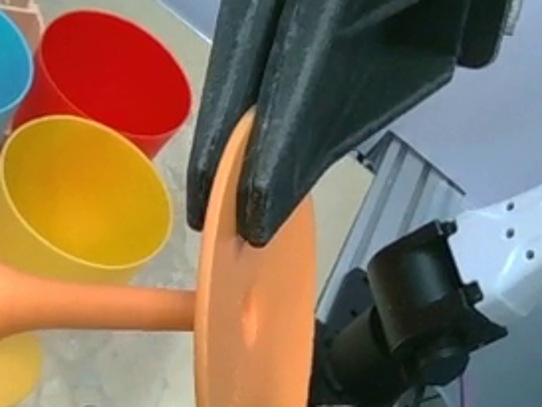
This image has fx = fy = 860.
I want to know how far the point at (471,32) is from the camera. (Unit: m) 0.190 m
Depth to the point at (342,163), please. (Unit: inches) 31.2 in
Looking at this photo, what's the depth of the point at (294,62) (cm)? 13.6 cm
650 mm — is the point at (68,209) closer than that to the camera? Yes
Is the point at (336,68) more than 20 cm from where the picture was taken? No
